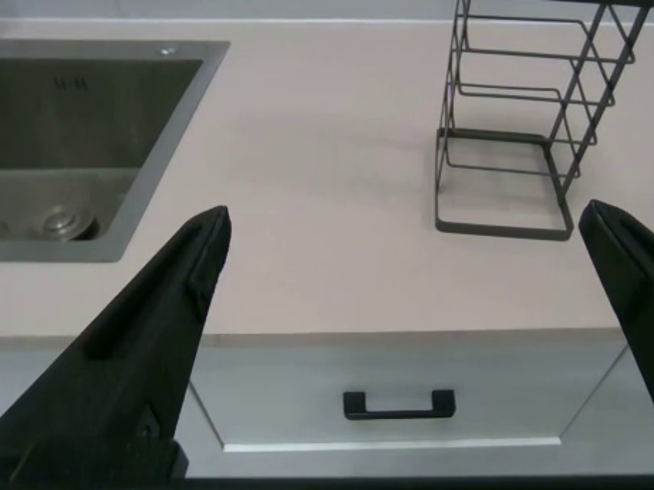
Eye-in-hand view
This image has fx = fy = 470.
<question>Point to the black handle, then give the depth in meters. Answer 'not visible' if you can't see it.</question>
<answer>(400, 414), 0.397m</answer>
